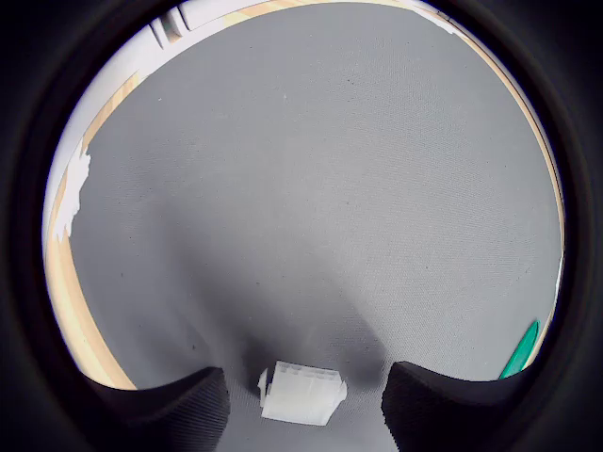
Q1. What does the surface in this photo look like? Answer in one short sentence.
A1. It is a plain grey, finely textured surface with light wood-coloured edging.

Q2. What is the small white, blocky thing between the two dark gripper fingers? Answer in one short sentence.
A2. It looks like a small white plastic part, possibly a connector, with tabs sticking out at its sides.

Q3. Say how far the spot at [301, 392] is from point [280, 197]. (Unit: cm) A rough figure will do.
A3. 7 cm

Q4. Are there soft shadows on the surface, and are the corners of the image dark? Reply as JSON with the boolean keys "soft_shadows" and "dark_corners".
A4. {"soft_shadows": true, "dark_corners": true}

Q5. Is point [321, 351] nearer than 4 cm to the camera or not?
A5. no

